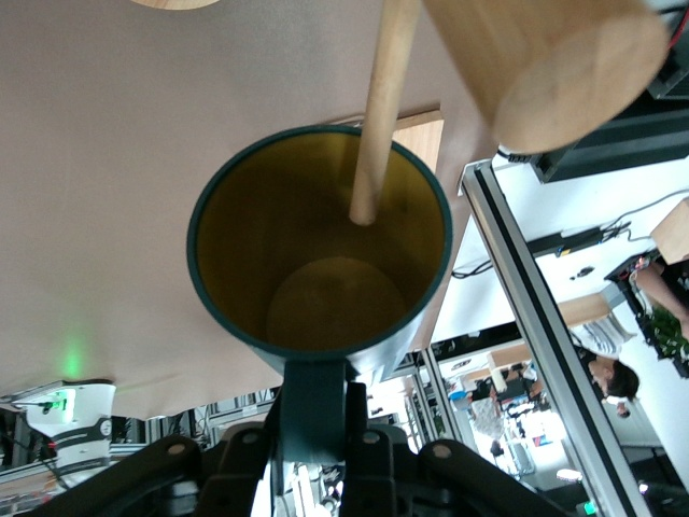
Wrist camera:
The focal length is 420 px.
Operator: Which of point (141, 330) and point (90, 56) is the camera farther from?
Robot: point (141, 330)
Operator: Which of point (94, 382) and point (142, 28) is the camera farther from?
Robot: point (94, 382)
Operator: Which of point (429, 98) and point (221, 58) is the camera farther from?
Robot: point (429, 98)
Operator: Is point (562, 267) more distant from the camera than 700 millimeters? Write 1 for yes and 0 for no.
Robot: 1
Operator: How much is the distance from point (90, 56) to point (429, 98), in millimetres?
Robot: 321 millimeters
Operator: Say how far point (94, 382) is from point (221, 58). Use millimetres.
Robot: 1015 millimeters
